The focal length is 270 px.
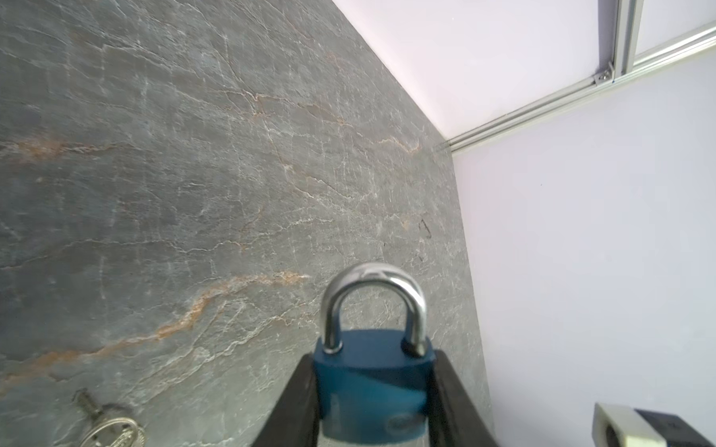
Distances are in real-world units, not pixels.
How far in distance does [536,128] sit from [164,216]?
2.619 feet

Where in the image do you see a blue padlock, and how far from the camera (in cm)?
[373, 395], 7.9 cm

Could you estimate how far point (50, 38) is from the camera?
15.6cm

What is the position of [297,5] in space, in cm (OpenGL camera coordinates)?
(-7.8, 26.2, -34.1)

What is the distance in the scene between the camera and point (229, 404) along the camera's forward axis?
0.18m

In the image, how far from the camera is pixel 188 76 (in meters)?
0.21

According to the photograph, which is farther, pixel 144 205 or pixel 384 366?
pixel 144 205

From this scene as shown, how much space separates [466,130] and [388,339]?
31.17 inches

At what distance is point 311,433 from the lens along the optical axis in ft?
0.26

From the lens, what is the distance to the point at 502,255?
2.170 ft

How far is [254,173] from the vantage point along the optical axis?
0.24m

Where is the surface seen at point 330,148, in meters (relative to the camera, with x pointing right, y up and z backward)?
(-0.033, 0.087, -0.330)

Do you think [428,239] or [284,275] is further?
[428,239]

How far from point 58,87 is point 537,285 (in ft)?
2.50

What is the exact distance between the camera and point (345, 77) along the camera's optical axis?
396mm

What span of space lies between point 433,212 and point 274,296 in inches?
15.47

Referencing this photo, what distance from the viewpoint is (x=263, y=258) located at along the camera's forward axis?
22.8cm

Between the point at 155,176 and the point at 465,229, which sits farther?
the point at 465,229
